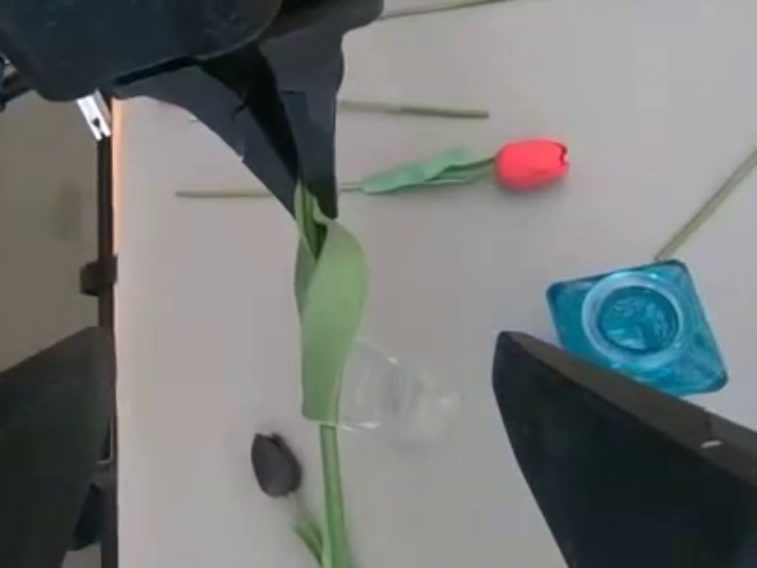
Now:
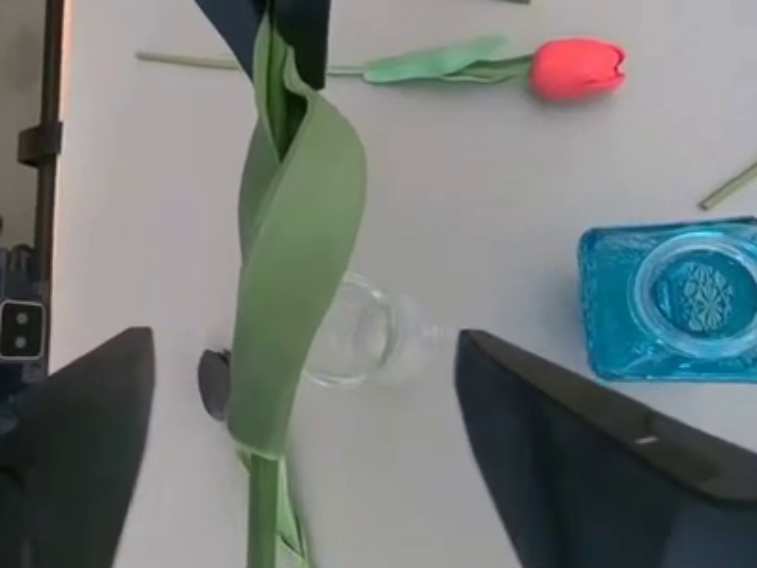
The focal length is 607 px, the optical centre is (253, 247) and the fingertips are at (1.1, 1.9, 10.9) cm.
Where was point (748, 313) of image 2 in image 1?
[673, 331]
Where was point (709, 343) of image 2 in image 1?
[650, 358]
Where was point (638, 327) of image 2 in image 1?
[596, 354]
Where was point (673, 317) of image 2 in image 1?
[619, 341]
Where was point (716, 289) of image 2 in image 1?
[647, 315]
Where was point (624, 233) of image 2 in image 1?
[577, 283]
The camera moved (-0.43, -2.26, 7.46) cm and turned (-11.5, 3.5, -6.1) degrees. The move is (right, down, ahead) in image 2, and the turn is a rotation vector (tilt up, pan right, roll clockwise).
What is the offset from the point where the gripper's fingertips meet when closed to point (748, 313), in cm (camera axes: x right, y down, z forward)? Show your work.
Match in image 1: (673, 331)
Lens distortion: small
Corrected for the turn = (673, 331) rotated by (11.5, -3.5, 6.1) degrees = (611, 248)
Shift in x = 611 − 748 = -137 px
Pixels from centre = 611 − 253 = 358 px
Depth = (focal length × move right − pixels from centre × move ahead) ÷ shift = (607 × (-0.43) − 358 × 7.46) ÷ (-137) = (-261.01 − 2670.68) ÷ (-137) = -2931.69 ÷ (-137) = 21.4 cm
Right of the camera ≈ 17.7 cm
Down from the camera ≈ 2.4 cm
Offset = (right, down, depth) − fingertips = (17.7, 2.4, 21.4) − (1.1, 1.9, 10.9) = (16.6, 0.5, 10.5) cm
Is that point where the fingertips would close? no
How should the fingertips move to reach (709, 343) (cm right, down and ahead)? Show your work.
Match in image 1: (650, 358)
Lens distortion: small
Corrected for the turn = (650, 358) rotated by (11.5, -3.5, 6.1) degrees = (584, 271)
Shift in x = 584 − 709 = -125 px
Pixels from centre = 584 − 253 = 331 px
Depth = (focal length × move right − pixels from centre × move ahead) ÷ shift = (607 × (-0.43) − 331 × 7.46) ÷ (-125) = (-261.01 − 2469.26) ÷ (-125) = -2730.27 ÷ (-125) = 21.8 cm
Right of the camera ≈ 16.6 cm
Down from the camera ≈ 3.5 cm
Offset = (right, down, depth) − fingertips = (16.6, 3.5, 21.8) − (1.1, 1.9, 10.9) = (15.5, 1.6, 10.9) cm
Is that point where the fingertips would close? no
